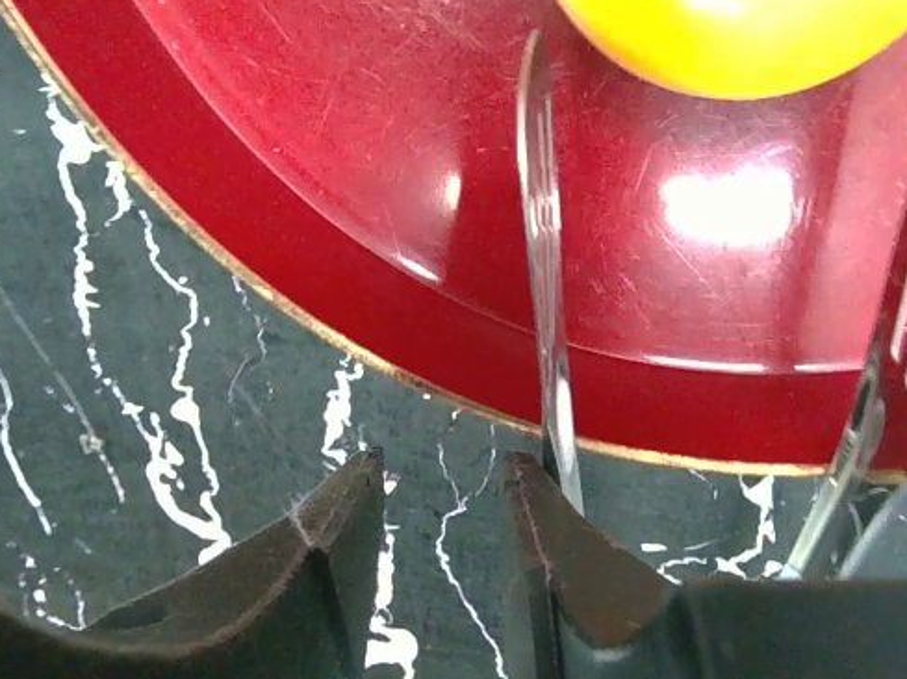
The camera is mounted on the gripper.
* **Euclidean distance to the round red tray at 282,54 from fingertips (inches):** 3
